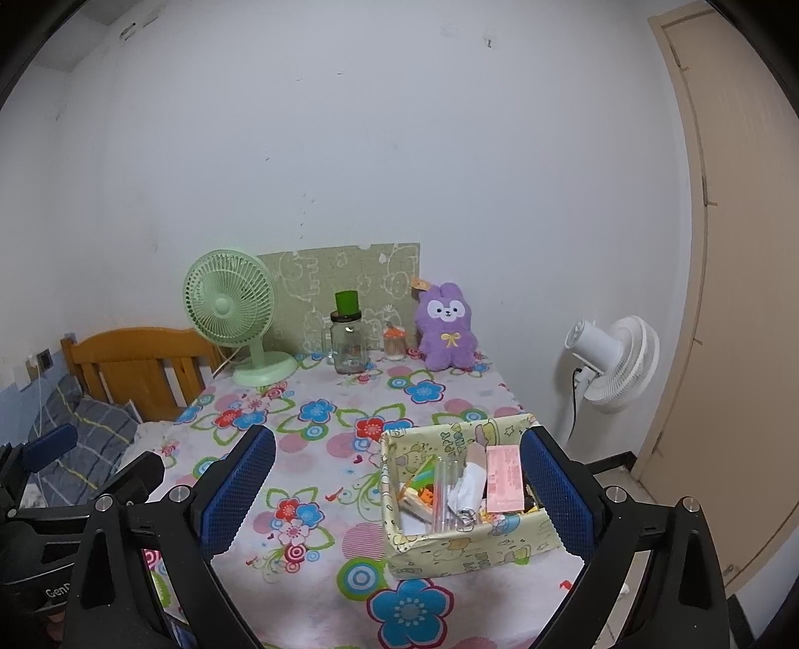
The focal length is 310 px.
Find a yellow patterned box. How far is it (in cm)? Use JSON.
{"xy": [512, 537], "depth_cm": 22.6}
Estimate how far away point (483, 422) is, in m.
0.356
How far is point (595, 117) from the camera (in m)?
0.598
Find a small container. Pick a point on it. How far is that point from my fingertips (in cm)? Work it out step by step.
Where the fingertips would meet: at (399, 427), depth: about 12.9 cm
Small container: at (345, 339), depth: about 67.7 cm
Ahead = object depth - fingertip depth = 67.7 - 12.9 = 54.8 cm
Right of the fingertips: about -11.6 cm
Down from the fingertips: about -4.3 cm
Distance = sqrt(ahead^2 + right^2 + down^2) = sqrt(54.8^2 + (-11.6)^2 + (-4.3)^2) = 56.2 cm
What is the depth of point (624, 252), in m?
0.758
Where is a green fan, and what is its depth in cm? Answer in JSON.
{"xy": [228, 289], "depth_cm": 53.4}
